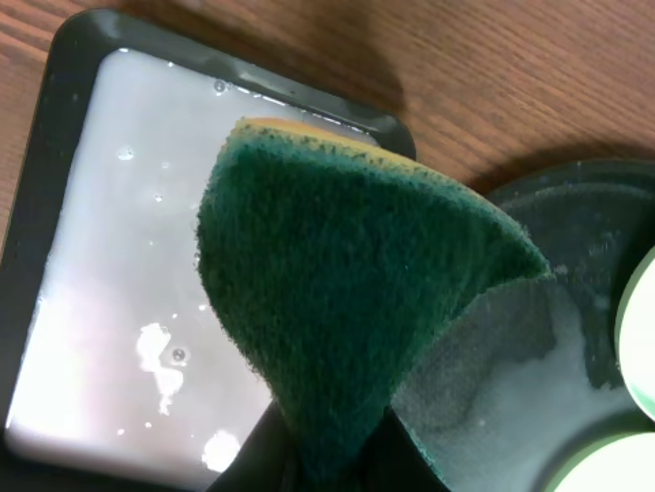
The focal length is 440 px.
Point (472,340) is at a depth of 31 centimetres.
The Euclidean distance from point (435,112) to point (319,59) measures 8 centimetres.
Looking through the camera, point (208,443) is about 29 centimetres away.
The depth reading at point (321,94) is 24 centimetres.
